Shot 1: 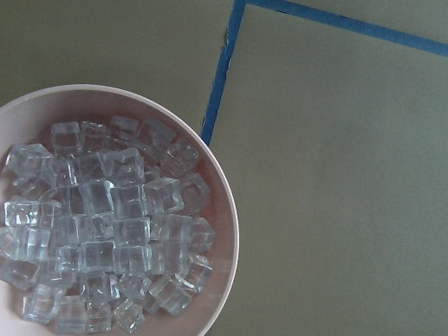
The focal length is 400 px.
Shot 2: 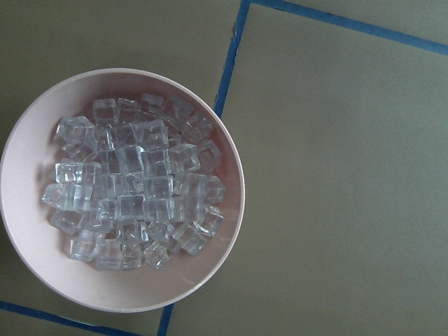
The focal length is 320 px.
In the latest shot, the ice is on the left.
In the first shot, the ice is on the left.
